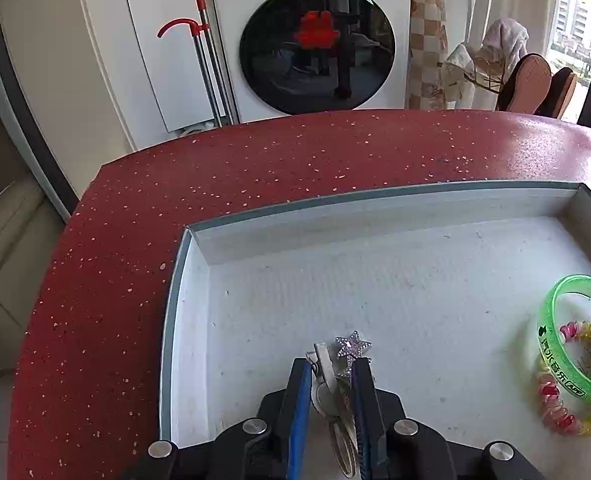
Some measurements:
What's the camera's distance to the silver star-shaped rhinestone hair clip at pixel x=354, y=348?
136 mm
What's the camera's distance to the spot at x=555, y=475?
72 mm
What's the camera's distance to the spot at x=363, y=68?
920 mm
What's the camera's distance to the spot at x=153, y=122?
909 mm
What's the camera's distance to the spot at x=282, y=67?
905 mm
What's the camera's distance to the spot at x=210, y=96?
767 mm
